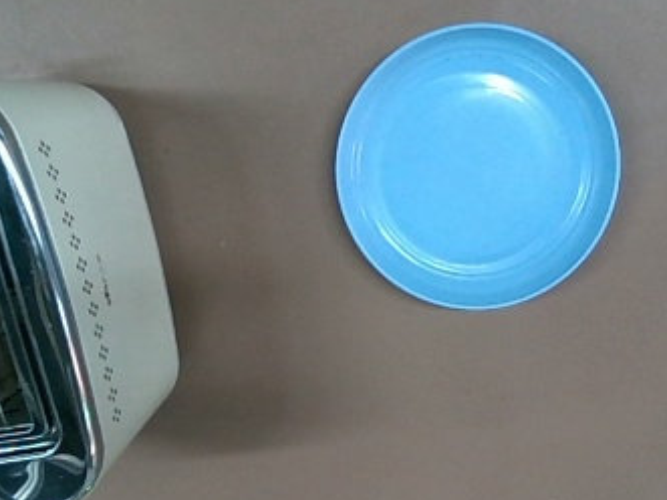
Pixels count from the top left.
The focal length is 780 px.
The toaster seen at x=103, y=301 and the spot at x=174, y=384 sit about 16.6 centimetres from each other.
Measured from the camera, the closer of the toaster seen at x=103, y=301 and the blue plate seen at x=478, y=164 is the toaster.
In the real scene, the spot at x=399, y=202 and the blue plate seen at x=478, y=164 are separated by 6.2 centimetres, point to point.
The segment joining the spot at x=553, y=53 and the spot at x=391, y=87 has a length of 11.1 centimetres.
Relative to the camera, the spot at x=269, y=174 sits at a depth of 58.0 centimetres.
